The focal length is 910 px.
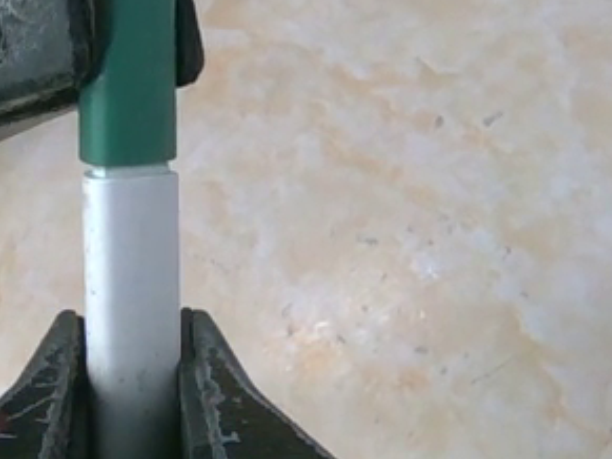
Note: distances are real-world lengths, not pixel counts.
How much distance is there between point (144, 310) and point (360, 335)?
0.32 metres

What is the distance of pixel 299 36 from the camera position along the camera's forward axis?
518 millimetres

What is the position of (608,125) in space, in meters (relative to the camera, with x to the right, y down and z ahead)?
(0.131, -0.046, 0.424)

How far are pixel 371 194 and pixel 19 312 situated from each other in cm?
22.1

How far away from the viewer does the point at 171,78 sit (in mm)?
113

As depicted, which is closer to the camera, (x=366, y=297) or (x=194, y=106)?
(x=366, y=297)

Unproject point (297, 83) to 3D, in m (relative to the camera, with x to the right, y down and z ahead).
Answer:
(-0.006, -0.081, 0.506)

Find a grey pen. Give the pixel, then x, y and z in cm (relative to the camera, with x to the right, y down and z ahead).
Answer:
(133, 264), at (-2.2, 0.4, 11.3)

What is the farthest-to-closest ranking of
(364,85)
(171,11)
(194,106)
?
(194,106), (364,85), (171,11)

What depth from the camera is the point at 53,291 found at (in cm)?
52.0

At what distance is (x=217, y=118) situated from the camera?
0.52 metres

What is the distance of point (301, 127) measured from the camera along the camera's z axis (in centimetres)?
49.2

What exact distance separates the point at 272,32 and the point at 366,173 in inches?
4.64

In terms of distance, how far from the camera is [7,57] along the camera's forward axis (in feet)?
0.36

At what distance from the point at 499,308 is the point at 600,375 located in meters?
0.05

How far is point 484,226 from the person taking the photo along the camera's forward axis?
0.43 m

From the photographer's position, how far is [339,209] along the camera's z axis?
46.3 cm

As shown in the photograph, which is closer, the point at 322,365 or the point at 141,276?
the point at 141,276
